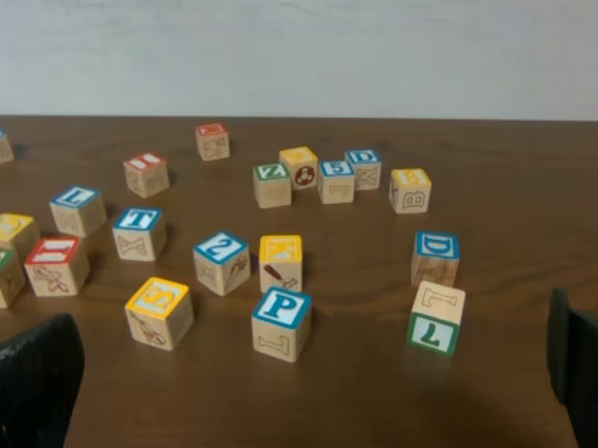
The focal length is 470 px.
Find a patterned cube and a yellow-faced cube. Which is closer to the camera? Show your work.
Patterned cube: pixel (220, 254), depth ≈ 33.3 cm
Yellow-faced cube: pixel (408, 188), depth ≈ 42.5 cm
Comparison: 33.3 < 42.5
Closer to the camera: patterned cube
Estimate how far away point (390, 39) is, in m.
0.579
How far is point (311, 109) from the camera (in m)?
0.623
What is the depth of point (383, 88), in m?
0.610
